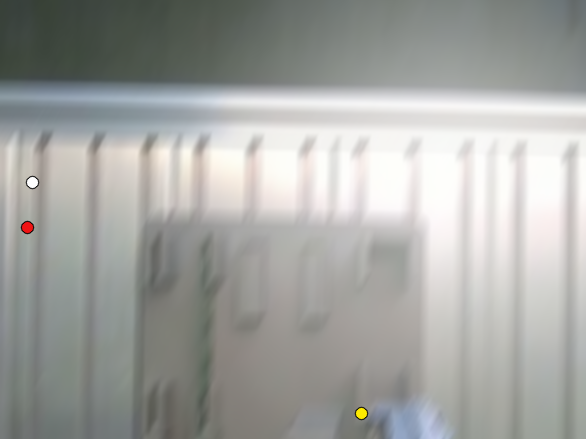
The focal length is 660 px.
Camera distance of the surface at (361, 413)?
44.2cm.

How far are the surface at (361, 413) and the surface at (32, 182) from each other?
29.8cm.

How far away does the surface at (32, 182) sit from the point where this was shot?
52.6cm.

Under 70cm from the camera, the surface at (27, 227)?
Yes.

